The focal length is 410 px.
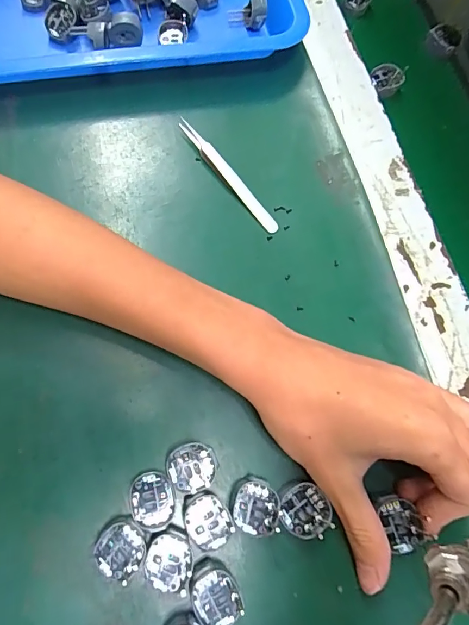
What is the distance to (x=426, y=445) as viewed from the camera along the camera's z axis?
21.7cm

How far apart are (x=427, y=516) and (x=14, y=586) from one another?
0.219m

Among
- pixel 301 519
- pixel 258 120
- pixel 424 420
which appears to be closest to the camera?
pixel 424 420

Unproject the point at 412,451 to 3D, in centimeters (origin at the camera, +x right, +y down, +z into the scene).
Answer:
(8.1, 6.5, 22.0)

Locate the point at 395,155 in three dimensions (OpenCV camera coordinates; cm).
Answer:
(12.4, -12.6, 34.2)

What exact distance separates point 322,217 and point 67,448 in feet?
0.756

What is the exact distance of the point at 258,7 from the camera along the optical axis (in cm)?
34.0

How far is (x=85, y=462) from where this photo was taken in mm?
236

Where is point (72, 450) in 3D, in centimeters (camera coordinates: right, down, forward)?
(-9.6, 8.1, 23.6)

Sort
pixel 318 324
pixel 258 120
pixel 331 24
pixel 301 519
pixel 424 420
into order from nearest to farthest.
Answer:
pixel 424 420 < pixel 301 519 < pixel 318 324 < pixel 258 120 < pixel 331 24

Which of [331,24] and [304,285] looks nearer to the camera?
[304,285]

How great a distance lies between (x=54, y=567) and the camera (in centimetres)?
22.1

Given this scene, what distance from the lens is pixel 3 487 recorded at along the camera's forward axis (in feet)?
0.739

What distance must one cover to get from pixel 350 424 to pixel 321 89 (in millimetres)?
268

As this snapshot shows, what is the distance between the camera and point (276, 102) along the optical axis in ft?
1.105

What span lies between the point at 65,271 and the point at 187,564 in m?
0.169

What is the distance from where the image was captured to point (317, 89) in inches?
13.38

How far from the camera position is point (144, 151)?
11.79 inches

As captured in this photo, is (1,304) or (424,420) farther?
(1,304)

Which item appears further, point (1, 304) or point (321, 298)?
point (321, 298)

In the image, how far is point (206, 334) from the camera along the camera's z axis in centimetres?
22.0

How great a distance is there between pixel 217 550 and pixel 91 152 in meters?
0.273

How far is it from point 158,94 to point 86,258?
19.3 cm
